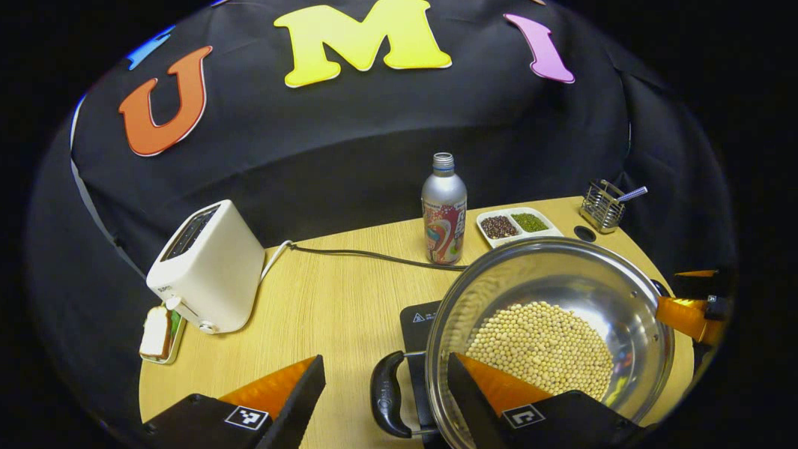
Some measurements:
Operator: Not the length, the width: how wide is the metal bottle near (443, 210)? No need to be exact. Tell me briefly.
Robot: The metal bottle near (443, 210) is roughly 5 centimetres across.
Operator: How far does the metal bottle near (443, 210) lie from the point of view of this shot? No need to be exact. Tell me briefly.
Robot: In this image, the depth of the metal bottle near (443, 210) is roughly 26 centimetres.
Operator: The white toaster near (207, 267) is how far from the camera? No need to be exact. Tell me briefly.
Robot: The distance between the lens and the white toaster near (207, 267) is 24 centimetres.
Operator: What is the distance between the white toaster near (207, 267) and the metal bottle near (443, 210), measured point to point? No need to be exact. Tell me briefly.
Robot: Straight-line distance, the white toaster near (207, 267) to the metal bottle near (443, 210): 30 centimetres.
